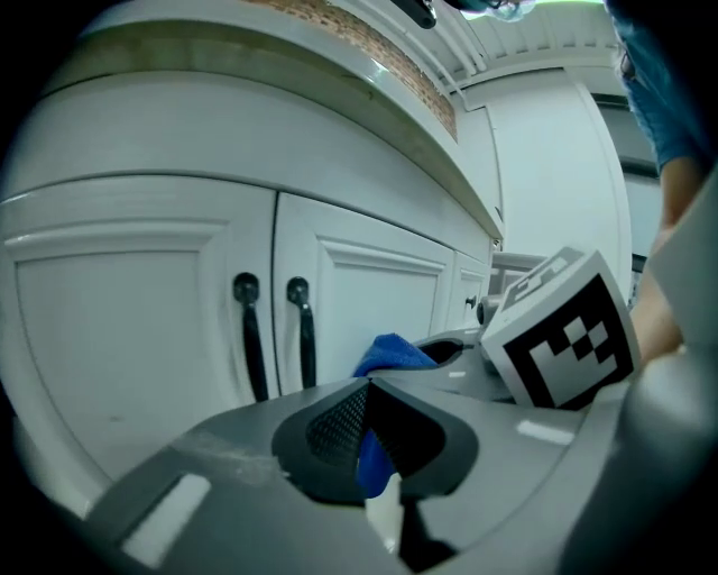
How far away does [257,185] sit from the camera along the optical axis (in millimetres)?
96

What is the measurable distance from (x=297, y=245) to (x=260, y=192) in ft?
0.154

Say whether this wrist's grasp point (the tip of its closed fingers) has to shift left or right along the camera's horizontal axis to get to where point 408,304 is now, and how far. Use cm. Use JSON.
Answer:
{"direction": "right", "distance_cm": 5.4}

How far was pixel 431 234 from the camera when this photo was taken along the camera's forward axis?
231 millimetres

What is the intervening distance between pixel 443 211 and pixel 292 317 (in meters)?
0.269

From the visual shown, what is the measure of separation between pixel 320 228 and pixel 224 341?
0.113 m

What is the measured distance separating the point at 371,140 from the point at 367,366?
0.232 metres

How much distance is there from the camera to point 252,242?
0.336 feet

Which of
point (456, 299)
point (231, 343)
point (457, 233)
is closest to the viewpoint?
point (231, 343)

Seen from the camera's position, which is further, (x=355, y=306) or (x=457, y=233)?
(x=457, y=233)

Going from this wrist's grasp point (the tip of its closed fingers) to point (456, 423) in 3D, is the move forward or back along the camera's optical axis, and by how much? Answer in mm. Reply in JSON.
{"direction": "back", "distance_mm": 59}

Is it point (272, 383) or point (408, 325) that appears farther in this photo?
point (408, 325)

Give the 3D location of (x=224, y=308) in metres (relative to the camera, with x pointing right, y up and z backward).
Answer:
(-0.095, -0.011, -0.097)

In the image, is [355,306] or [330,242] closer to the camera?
[330,242]

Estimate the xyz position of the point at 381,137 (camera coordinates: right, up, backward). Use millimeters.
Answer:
(20, 168, -146)

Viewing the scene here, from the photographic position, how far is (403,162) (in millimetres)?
174

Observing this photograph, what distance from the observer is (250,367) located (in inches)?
3.78

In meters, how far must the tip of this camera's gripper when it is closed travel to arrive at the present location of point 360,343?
0.073

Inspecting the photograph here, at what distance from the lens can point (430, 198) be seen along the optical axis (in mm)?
219

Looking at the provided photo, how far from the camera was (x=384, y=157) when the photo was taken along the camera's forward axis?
0.156 metres

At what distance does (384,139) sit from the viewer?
14.9cm

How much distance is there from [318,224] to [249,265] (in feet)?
0.200

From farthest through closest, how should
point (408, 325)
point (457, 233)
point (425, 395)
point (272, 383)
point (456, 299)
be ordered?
point (456, 299)
point (457, 233)
point (408, 325)
point (272, 383)
point (425, 395)

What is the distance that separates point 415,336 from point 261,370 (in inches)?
8.44

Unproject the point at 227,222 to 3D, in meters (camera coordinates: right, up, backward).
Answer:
(-0.089, 0.045, -0.089)

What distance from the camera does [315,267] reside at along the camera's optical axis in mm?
134

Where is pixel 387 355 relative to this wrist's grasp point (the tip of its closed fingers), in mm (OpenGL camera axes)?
(15, -7, -45)
